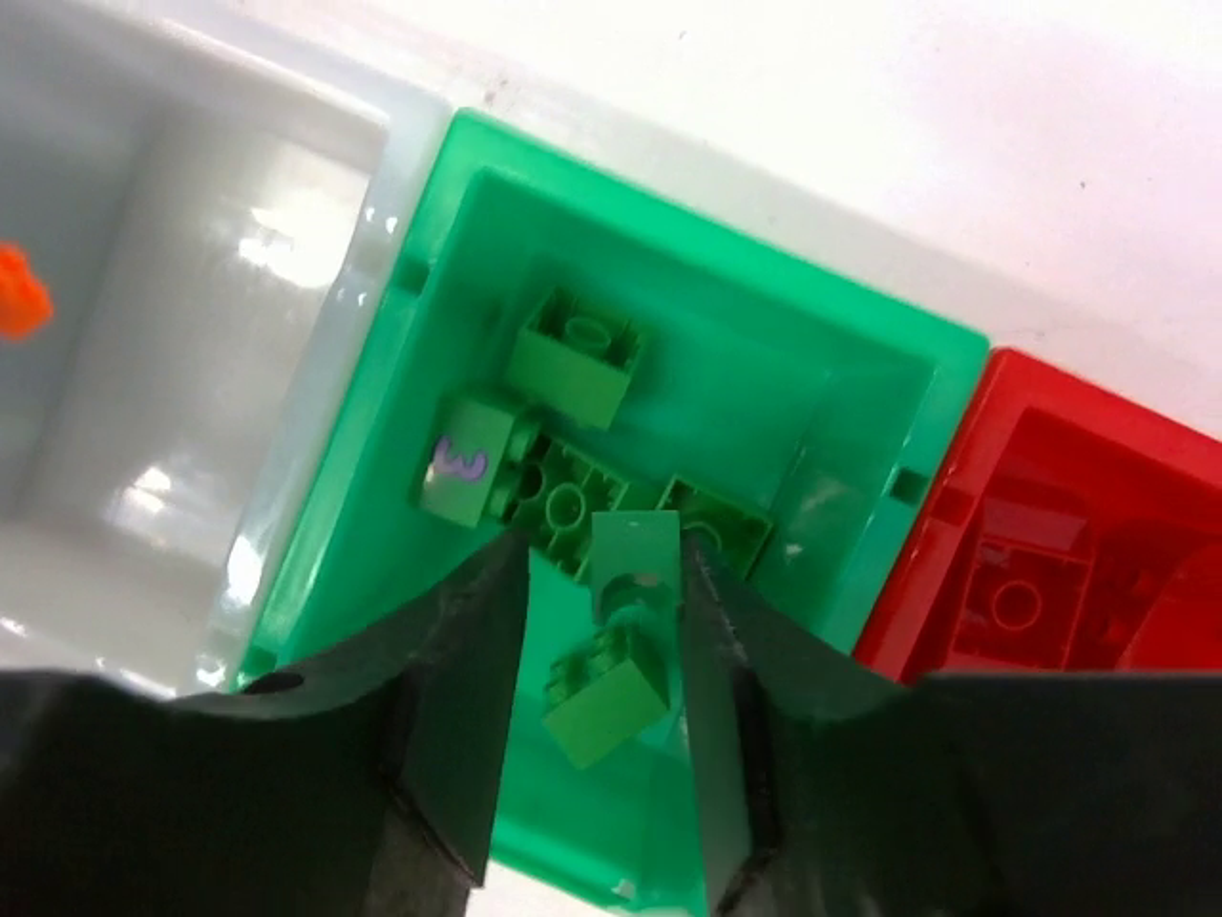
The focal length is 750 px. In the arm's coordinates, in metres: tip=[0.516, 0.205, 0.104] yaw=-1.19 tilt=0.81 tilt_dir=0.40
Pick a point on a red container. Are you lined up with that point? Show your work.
Red container: pixel (1062, 553)
Going straight down, the gripper lands at: (599, 547)
Offset right in the image ≈ 0.117 m
Offset up in the image ≈ -0.010 m
Image right, in the arm's axes = (cos(yaw), sin(yaw)) = (cos(-1.19), sin(-1.19)) = (0.372, -0.928)
Image up, in the arm's axes = (-sin(yaw), cos(yaw)) = (0.928, 0.372)
Move = offset right * image right + offset up * image up = 0.117 * (0.372, -0.928) + (-0.010) * (0.928, 0.372) = (0.034, -0.112) m
Target = tip + move = (0.516, 0.205) + (0.034, -0.112) = (0.550, 0.093) m
Distance to move = sqrt(0.034^2 + (-0.112)^2) = 0.117 m
Lined up (within 0.02 m)? 0.117 >= 0.02, so no
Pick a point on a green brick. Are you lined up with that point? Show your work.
Green brick: pixel (575, 358)
Going straight down, the gripper lands at: (599, 547)
Offset right in the image ≈ -0.008 m
Offset up in the image ≈ 0.041 m
Image right, in the arm's axes = (cos(yaw), sin(yaw)) = (cos(-1.19), sin(-1.19)) = (0.372, -0.928)
Image up, in the arm's axes = (-sin(yaw), cos(yaw)) = (0.928, 0.372)
Move = offset right * image right + offset up * image up = -0.008 * (0.372, -0.928) + 0.041 * (0.928, 0.372) = (0.035, 0.023) m
Target = tip + move = (0.516, 0.205) + (0.035, 0.023) = (0.551, 0.228) m
Distance to move = sqrt(0.035^2 + 0.023^2) = 0.042 m
Lined up (within 0.02 m)? 0.042 >= 0.02, so no
